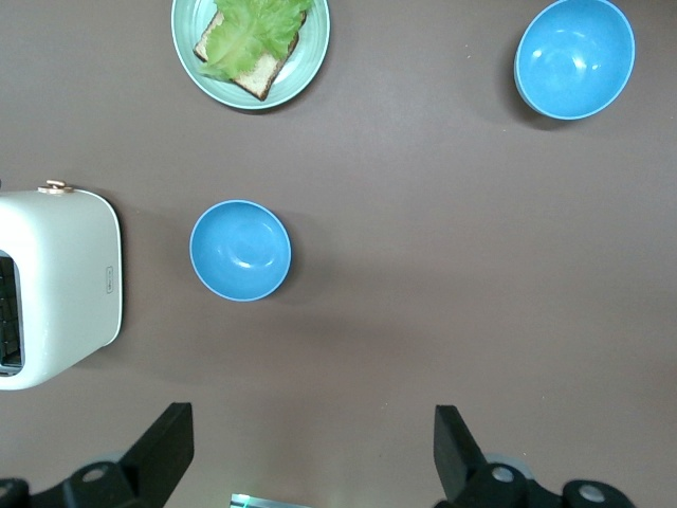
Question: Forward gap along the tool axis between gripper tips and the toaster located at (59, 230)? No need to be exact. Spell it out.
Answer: Three hundred eleven millimetres

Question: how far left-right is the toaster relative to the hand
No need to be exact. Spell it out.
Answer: Three hundred sixteen millimetres to the left

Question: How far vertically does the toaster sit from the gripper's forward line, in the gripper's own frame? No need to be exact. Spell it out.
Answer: Sixty-eight millimetres up

